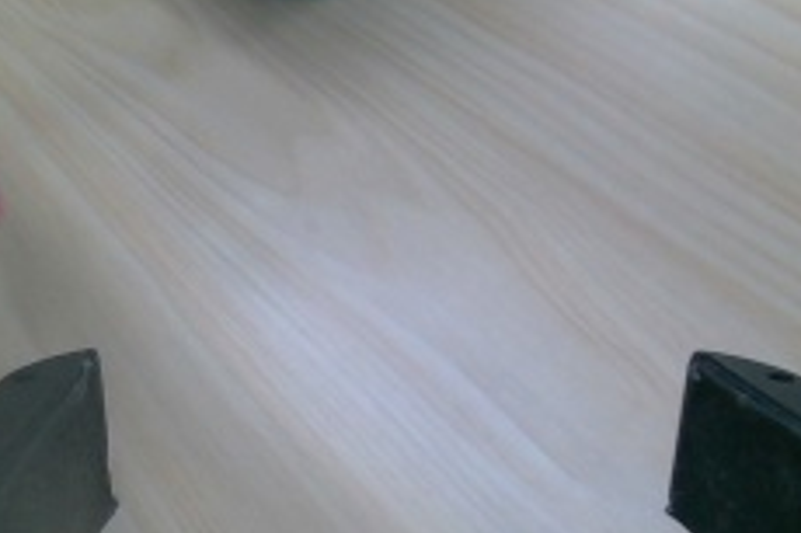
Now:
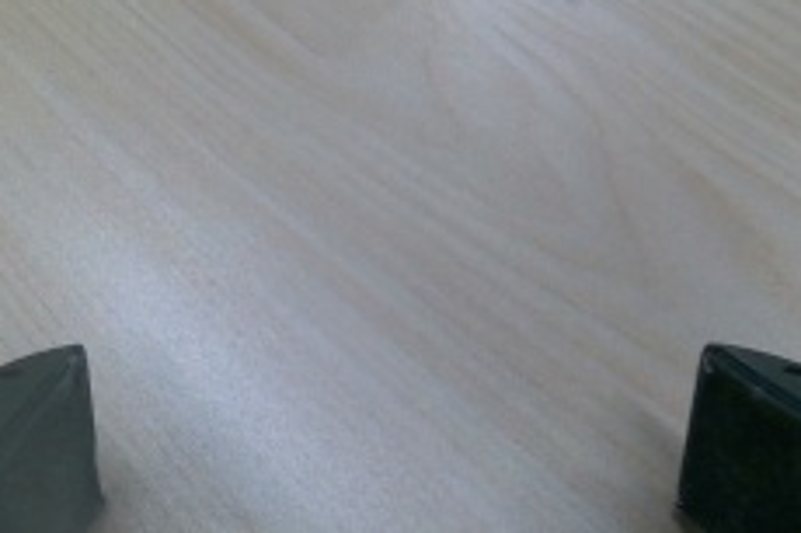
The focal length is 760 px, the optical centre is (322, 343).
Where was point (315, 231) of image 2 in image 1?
out of view
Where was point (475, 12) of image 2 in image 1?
hidden
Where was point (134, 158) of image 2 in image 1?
out of view
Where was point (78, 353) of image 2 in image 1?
on the gripper
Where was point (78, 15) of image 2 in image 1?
[355, 436]
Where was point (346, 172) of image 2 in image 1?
out of view
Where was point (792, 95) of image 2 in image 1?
out of view
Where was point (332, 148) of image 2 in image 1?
out of view
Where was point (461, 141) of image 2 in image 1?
out of view
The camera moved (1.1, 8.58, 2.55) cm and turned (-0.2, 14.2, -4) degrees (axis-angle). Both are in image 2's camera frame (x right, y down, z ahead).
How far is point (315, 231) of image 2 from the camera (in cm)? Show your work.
Match in image 1: out of view, so can't triangulate
Depth by eye: about 12.4 cm
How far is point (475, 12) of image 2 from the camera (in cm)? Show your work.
Match in image 1: hidden, so can't triangulate
Depth by eye: about 15.0 cm
